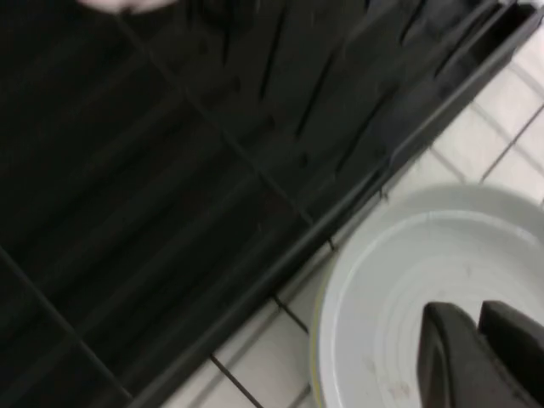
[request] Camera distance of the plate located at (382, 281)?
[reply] Roughly 0.343m.
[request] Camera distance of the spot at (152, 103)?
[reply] Roughly 0.365m.
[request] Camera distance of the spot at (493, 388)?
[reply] Roughly 0.076m.
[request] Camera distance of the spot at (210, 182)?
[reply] Roughly 0.352m.
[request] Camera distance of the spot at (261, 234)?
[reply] Roughly 0.350m.
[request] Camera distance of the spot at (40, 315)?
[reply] Roughly 0.307m.
